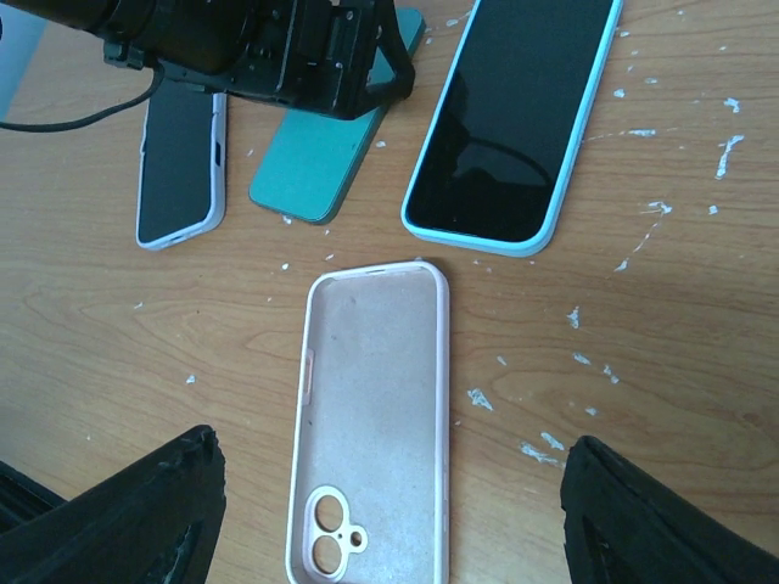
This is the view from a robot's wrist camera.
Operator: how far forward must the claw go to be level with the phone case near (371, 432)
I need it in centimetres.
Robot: 9.8 cm
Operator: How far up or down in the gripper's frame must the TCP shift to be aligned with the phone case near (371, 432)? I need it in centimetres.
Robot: 9.1 cm down
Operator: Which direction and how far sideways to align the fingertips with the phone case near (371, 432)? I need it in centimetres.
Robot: 1.1 cm to the left
